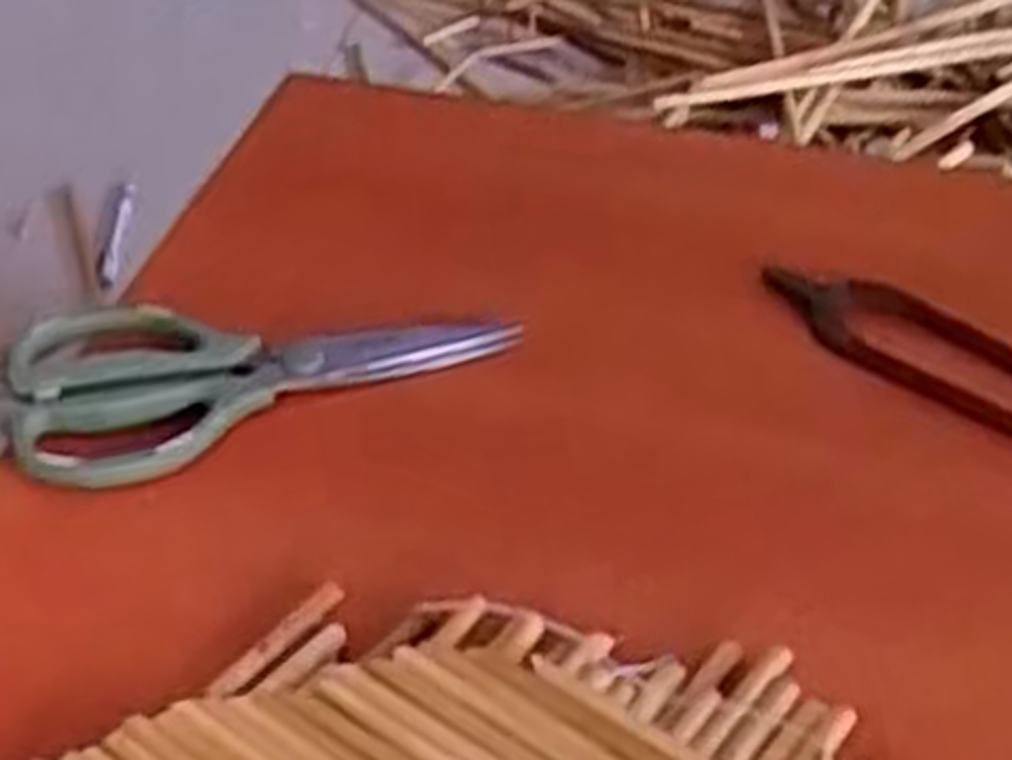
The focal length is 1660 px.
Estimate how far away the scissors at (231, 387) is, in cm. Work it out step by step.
Edge pixels: (5, 394), (522, 329)
True size parallel to the image plane ≈ 21.4 cm
Apparent size = √((522 − 5)² + (394 − 329)²) = 521 px
Distance = focal length × true size ÷ apparent size = 1660 × 21.4 ÷ 521 = 68.2 cm
